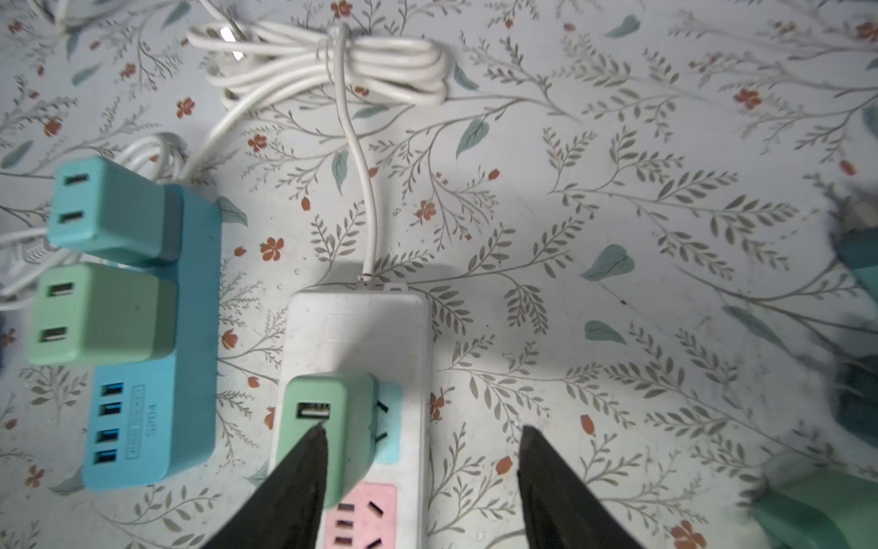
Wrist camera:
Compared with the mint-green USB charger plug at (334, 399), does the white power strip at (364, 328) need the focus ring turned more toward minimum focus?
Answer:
no
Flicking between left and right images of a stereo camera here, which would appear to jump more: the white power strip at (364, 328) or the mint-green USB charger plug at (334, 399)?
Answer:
the mint-green USB charger plug
